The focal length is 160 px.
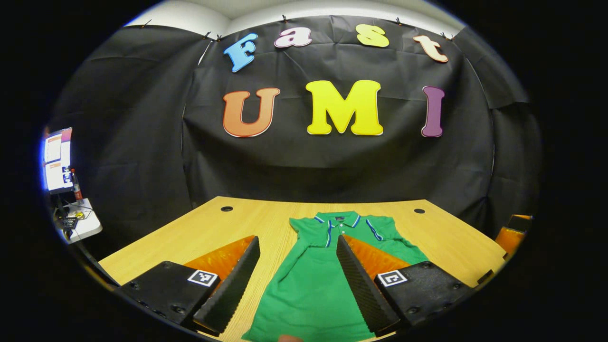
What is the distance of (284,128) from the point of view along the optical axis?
2.257 ft

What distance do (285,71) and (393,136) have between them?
26.63 inches

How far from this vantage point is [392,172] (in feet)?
2.17

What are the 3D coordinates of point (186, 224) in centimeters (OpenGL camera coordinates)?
(-39.8, -20.2, -37.9)

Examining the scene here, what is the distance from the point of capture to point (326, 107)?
25.28 inches

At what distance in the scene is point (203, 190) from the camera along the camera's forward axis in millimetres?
770

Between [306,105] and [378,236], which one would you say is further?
[306,105]

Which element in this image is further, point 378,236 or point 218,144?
point 218,144

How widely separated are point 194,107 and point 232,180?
595 mm

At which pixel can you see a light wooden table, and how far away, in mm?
(213, 228), 400 mm

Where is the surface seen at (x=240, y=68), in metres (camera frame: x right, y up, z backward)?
(-0.389, 0.730, -0.666)

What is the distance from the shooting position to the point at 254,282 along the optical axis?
21.6cm

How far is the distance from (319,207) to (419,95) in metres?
0.88

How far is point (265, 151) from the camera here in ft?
2.31

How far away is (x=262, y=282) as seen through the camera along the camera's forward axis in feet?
0.72

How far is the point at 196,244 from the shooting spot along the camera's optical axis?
29.7 centimetres

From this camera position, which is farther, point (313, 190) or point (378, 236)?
point (313, 190)

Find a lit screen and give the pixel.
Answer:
(57, 159)

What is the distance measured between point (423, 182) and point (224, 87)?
1.30 m
